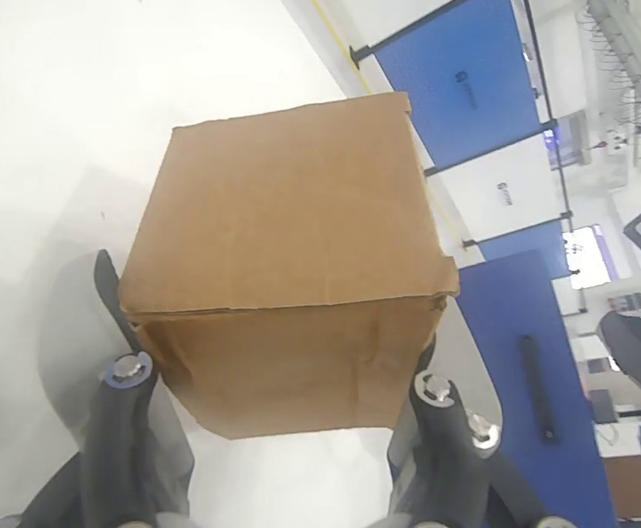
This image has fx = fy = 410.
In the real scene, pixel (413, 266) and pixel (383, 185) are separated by 29 mm, point to point.
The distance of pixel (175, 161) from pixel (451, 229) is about 4807 mm.
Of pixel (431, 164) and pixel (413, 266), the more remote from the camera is pixel (431, 164).
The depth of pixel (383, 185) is 117 mm.
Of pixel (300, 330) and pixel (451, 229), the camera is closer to pixel (300, 330).
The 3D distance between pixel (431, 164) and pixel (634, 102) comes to 3706 mm.
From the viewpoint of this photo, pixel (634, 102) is 5667 mm away.
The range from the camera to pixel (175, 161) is 133 mm.
